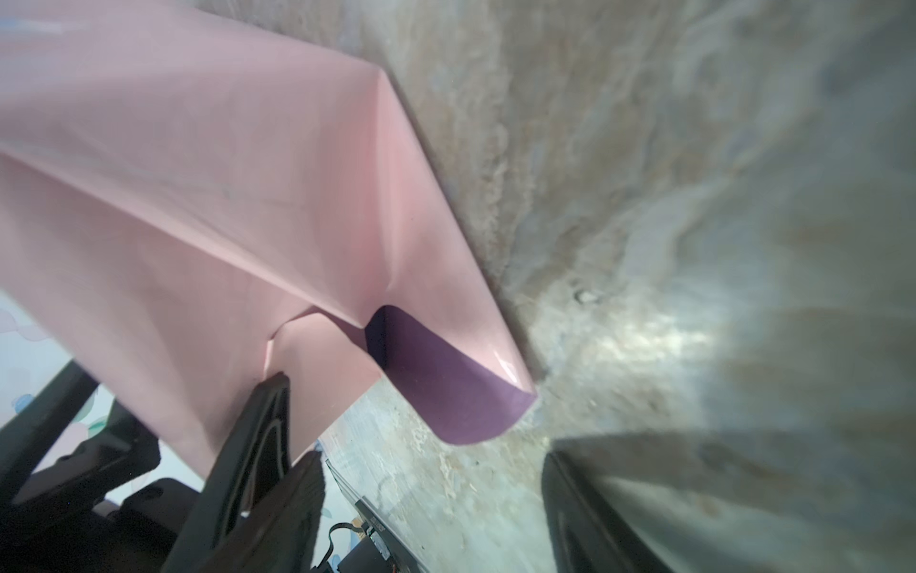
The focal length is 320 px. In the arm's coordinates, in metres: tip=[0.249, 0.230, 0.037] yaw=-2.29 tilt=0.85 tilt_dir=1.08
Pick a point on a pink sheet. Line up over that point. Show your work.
Pink sheet: at (221, 196)
Going straight down, the gripper lands at: (495, 415)
Offset right in the image ≈ -0.052 m
Offset up in the image ≈ 0.069 m
Image right, in the arm's axes = (cos(yaw), sin(yaw)) = (cos(-2.29), sin(-2.29)) = (-0.659, -0.752)
Image up, in the arm's axes = (-sin(yaw), cos(yaw)) = (0.752, -0.659)
Move = offset right · image right + offset up · image up = -0.052 · (-0.659, -0.752) + 0.069 · (0.752, -0.659) = (0.086, -0.006) m
Target = tip + move = (0.249, 0.230) + (0.086, -0.006) = (0.335, 0.224) m
Length of the move = √(0.086² + (-0.006)²) = 0.086 m
Lined up already (within 0.02 m)? 0.086 ≥ 0.02, so no
